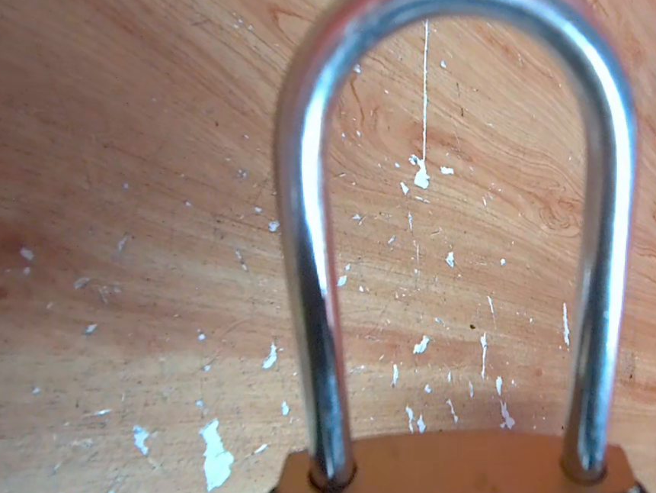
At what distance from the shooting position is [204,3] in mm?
183

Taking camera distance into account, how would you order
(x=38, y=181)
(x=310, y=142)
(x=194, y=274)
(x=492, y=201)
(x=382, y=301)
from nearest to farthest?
(x=310, y=142) < (x=38, y=181) < (x=194, y=274) < (x=382, y=301) < (x=492, y=201)

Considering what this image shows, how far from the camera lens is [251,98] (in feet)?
0.635

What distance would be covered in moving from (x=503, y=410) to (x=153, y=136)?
226mm

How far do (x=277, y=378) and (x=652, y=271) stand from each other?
441mm

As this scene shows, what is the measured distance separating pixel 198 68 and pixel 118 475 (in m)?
0.117

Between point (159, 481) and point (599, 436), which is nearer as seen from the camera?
point (599, 436)

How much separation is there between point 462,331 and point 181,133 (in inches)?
6.49

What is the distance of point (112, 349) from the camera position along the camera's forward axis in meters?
0.166

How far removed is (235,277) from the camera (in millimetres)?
189

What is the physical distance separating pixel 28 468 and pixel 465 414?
186 mm

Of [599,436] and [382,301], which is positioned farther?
[382,301]

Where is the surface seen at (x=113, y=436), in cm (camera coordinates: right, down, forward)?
(-5.7, 4.9, 16.6)

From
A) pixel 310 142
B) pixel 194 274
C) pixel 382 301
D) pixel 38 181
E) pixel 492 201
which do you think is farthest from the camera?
pixel 492 201

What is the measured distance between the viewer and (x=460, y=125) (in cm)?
27.0

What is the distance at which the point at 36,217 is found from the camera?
6.13 inches

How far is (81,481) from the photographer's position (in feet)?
0.529

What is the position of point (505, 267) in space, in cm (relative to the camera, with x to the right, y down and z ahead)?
(10.7, 1.2, 29.3)

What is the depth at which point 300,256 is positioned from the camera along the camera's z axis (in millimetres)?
72

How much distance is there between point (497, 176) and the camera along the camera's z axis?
0.292 meters

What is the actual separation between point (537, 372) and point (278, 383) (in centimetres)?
19.3

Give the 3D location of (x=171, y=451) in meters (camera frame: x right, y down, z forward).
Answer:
(-0.044, 0.058, 0.175)

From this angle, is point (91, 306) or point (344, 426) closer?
point (344, 426)
